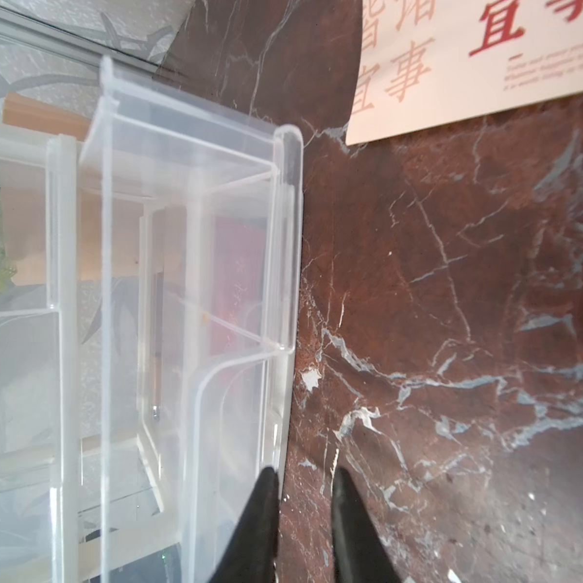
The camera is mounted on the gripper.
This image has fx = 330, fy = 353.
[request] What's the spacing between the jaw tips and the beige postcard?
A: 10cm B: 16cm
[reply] B: 16cm
